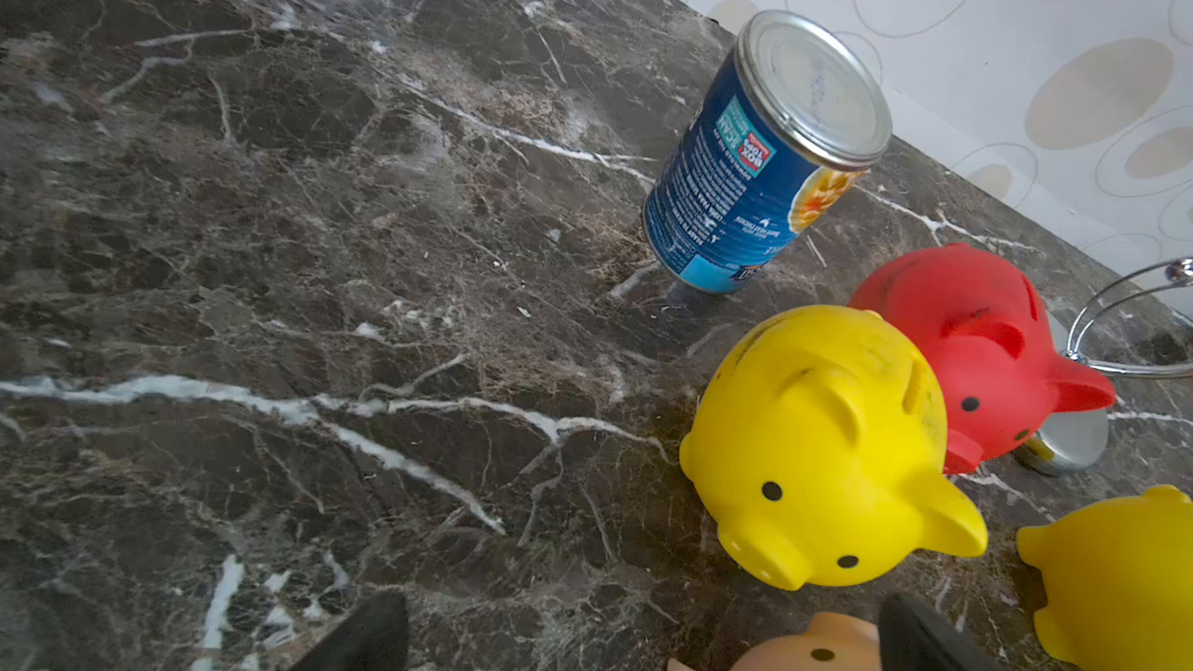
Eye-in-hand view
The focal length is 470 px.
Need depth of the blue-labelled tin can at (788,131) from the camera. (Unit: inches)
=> Around 7.8 in.
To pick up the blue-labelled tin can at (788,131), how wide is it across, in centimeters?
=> Around 7.7 cm.
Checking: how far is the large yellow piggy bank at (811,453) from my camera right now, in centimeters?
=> Around 16.5 cm.
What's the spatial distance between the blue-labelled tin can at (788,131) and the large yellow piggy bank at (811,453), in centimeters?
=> Around 12.4 cm.
